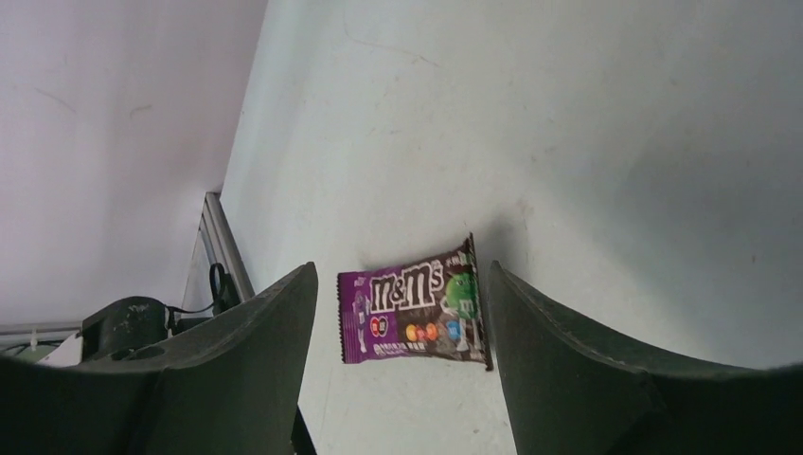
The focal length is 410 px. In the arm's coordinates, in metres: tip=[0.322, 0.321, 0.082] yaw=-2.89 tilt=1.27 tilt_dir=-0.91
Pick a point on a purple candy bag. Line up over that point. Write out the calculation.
Purple candy bag: pixel (411, 317)
Going straight down, the gripper lands at: (520, 279)
Error right in the image ≈ -0.059 m
Error up in the image ≈ -0.018 m
Image right, in the arm's axes = (cos(yaw), sin(yaw)) = (cos(-2.89), sin(-2.89)) = (-0.969, -0.249)
Image up, in the arm's axes = (-sin(yaw), cos(yaw)) = (0.249, -0.969)
Move = error right × image right + error up × image up = -0.059 × (-0.969, -0.249) + (-0.018) × (0.249, -0.969) = (0.053, 0.032) m
Target = tip + move = (0.322, 0.321) + (0.053, 0.032) = (0.375, 0.353) m
Length of the move = √(0.053² + 0.032²) = 0.062 m
Lined up before the move (within 0.02 m)? 0.062 ≥ 0.02, so no
